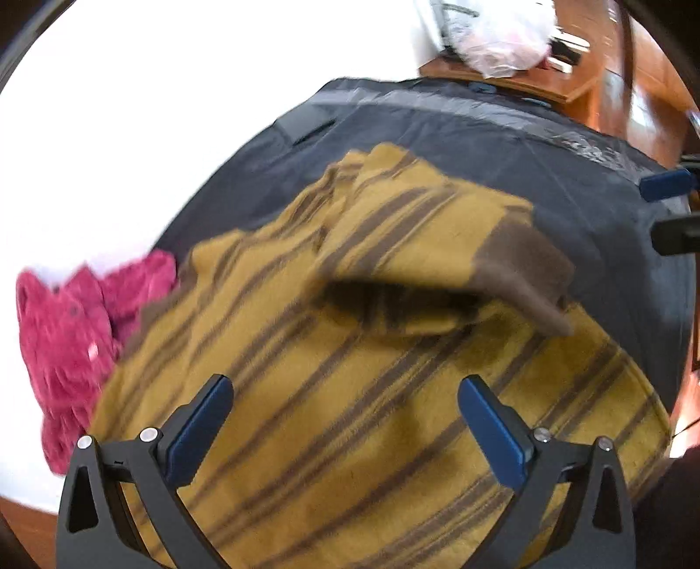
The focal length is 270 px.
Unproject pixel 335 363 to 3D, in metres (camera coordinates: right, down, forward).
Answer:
(-0.008, 0.046, 0.175)

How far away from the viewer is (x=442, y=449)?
133 millimetres

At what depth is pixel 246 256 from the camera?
0.777ft

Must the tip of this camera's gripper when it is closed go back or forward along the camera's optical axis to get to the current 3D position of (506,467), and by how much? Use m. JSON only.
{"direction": "back", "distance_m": 0.072}

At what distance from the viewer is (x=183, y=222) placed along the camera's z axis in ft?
1.373

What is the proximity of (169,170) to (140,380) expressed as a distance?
1.118ft

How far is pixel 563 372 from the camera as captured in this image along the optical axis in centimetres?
12.2

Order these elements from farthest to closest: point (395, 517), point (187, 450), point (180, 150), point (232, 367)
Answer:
point (180, 150) > point (232, 367) > point (395, 517) > point (187, 450)

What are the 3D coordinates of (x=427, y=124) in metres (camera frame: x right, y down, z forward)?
(0.102, -0.218, 0.284)

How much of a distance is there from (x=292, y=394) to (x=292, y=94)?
0.522 metres

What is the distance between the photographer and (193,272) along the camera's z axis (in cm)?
26.5

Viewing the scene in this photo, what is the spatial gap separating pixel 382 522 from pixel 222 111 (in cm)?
57.2

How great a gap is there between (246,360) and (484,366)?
169 mm

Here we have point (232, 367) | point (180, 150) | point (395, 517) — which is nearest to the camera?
point (395, 517)

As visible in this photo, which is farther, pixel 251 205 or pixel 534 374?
pixel 251 205

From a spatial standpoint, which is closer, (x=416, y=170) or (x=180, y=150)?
(x=416, y=170)

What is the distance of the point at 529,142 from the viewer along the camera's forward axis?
0.213 metres

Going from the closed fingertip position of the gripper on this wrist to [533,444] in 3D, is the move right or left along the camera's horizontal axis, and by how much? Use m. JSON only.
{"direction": "right", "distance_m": 0.055}

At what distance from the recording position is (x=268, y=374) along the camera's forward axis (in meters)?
0.184

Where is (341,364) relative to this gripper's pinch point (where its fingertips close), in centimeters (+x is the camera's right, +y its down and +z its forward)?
(-0.4, 1.2, 4.3)

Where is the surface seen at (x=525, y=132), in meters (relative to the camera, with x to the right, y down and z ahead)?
(0.208, -0.190, 0.220)

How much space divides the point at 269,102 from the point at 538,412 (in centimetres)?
57.6

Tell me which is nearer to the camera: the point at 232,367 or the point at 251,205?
the point at 232,367

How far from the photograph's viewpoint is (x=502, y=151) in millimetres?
222

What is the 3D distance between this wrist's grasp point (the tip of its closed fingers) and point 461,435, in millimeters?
83

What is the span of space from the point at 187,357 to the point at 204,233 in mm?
233

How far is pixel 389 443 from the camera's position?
5.72 inches
